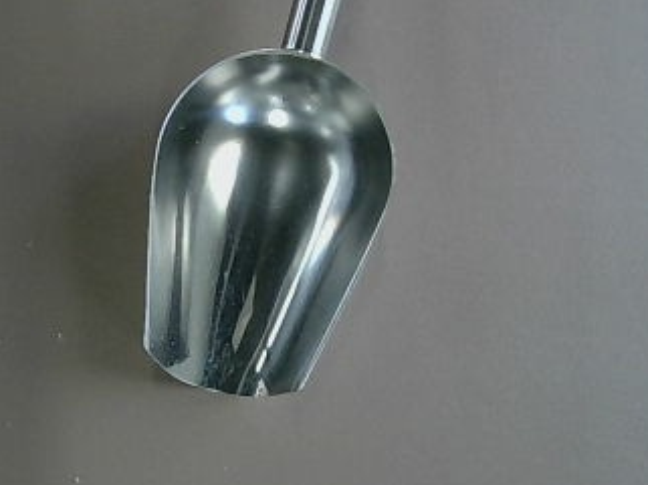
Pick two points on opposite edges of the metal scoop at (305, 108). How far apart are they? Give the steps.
Actual size ≈ 8.0 cm
Edges: (201, 74), (387, 136)
Size in pixels = sqrt((387 - 201)^2 + (136 - 74)^2) = 196 px
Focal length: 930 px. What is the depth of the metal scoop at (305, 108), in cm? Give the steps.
Distance = focal length * actual size / size in pixels = 930 * 8.0 / 196 = 38.0 cm
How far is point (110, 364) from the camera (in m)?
0.42
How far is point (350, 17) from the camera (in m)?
0.42
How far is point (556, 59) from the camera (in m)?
0.43
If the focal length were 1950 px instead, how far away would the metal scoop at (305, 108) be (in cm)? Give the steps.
Distance = focal length * actual size / size in pixels = 1950 * 8.0 / 196 = 79.6 cm
